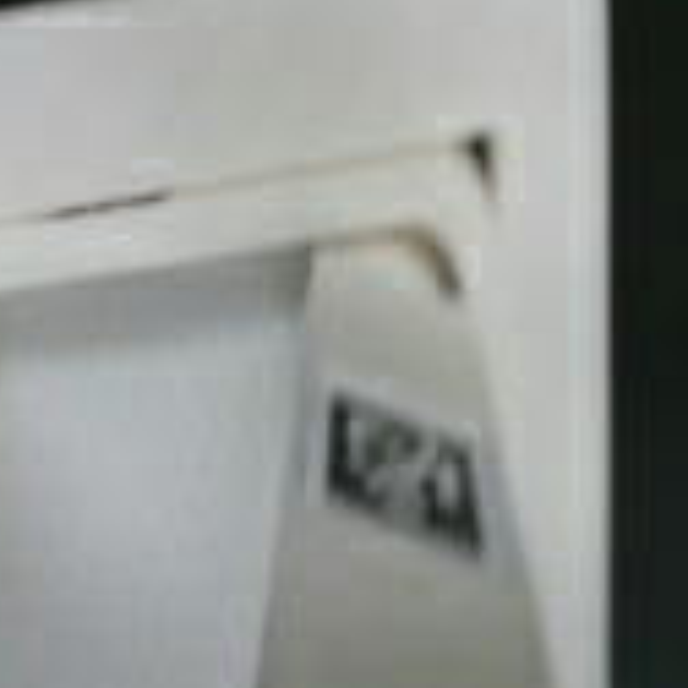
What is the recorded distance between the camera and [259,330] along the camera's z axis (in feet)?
0.631

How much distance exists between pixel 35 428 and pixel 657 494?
0.142m

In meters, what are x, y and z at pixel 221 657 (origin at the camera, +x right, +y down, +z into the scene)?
(-0.029, 0.042, 0.205)

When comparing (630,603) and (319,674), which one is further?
(630,603)

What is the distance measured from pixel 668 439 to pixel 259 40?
10.6 cm

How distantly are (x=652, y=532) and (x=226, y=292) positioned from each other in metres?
0.103

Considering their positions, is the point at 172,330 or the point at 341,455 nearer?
the point at 341,455

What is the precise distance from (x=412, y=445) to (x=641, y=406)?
99 mm

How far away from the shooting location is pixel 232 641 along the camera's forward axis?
0.205 metres

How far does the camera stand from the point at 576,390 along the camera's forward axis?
0.539 ft

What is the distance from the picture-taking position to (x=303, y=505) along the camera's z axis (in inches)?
3.93

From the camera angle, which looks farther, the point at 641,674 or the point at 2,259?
the point at 641,674

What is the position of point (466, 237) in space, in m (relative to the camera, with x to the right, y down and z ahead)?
(0.023, -0.011, 0.160)

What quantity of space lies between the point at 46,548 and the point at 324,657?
0.452 ft

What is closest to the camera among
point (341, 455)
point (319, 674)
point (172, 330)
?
point (319, 674)

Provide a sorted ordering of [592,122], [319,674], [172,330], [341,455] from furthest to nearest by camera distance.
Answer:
[172,330], [592,122], [341,455], [319,674]

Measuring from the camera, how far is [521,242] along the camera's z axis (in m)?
0.160

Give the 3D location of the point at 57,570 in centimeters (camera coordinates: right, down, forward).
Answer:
(-6.6, 2.9, 20.4)

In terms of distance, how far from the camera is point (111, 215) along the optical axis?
0.162 m

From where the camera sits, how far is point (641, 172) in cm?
18.5

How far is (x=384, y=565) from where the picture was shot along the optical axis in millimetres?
95

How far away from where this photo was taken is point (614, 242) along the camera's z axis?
0.187 metres

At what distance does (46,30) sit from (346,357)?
69 millimetres
